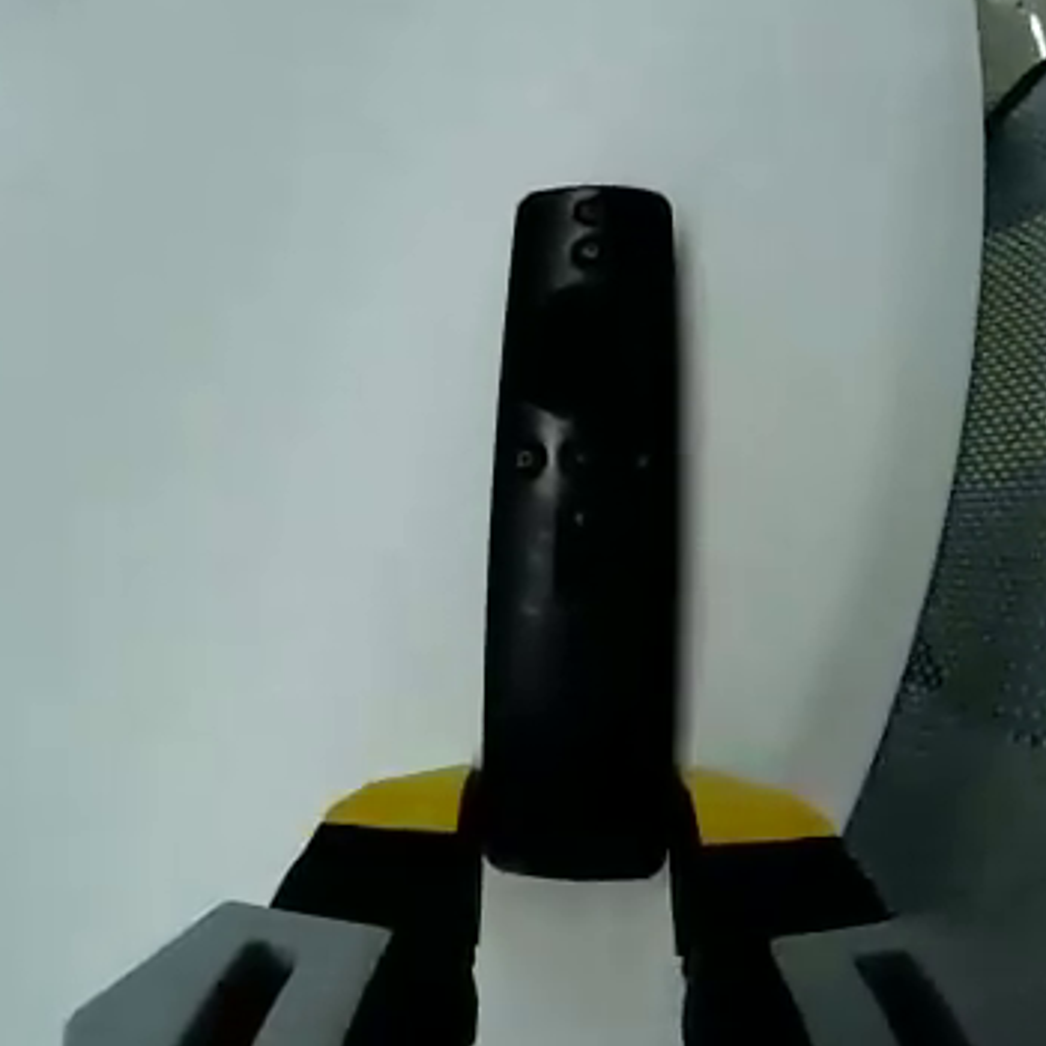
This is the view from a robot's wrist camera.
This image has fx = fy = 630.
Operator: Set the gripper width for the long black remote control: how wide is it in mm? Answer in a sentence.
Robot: I'd say 35 millimeters.
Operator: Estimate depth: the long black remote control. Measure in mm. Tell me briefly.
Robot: 104 millimeters.
